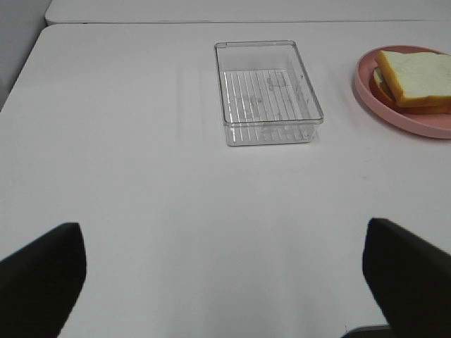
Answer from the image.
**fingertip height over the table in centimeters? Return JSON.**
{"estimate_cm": 24.6}

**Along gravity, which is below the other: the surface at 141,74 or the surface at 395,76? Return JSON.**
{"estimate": "surface at 141,74"}

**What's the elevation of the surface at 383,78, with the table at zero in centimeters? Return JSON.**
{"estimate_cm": 2.6}

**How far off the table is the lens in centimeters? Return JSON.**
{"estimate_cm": 35.8}

